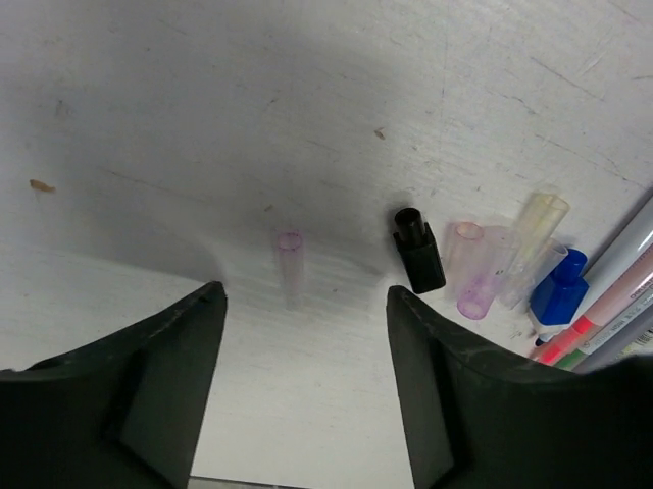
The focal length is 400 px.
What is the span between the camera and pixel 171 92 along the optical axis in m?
0.108

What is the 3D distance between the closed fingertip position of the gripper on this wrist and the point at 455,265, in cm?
5.9

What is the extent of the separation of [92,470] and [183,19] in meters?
0.099

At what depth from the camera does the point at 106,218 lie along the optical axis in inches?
5.24

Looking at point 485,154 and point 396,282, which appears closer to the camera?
point 485,154

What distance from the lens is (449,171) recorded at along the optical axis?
12.9cm

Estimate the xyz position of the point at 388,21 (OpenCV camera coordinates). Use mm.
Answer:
(17, -57, 100)

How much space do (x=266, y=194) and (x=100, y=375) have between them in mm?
77

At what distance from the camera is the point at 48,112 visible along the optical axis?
11.0 centimetres

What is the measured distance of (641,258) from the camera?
5.94 inches

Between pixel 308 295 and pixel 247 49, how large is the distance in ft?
0.309

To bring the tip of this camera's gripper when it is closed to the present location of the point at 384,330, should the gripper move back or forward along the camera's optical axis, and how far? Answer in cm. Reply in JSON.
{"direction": "forward", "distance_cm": 3.1}

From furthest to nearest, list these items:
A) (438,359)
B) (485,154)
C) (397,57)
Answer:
1. (485,154)
2. (397,57)
3. (438,359)

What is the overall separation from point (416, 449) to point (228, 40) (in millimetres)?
117

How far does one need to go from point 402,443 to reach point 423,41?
0.786 feet

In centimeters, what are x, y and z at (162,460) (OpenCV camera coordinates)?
(-3.7, 5.0, 9.3)

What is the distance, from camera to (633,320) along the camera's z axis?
172mm

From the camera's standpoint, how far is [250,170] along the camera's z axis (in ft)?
0.409

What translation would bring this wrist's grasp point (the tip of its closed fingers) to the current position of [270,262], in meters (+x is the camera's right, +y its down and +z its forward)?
(-0.013, -0.012, 0.000)

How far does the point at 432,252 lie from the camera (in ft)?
0.447

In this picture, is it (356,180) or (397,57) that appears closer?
(397,57)

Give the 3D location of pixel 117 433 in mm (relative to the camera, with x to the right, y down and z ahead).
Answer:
(-37, 34, 73)

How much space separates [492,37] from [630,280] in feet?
0.380

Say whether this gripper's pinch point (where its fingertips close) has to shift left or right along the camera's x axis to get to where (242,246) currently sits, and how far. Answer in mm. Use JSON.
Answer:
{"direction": "left", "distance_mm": 22}

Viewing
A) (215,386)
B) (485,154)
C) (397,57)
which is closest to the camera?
(397,57)

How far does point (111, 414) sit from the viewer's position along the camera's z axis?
7.1 centimetres

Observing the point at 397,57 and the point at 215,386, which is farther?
the point at 215,386
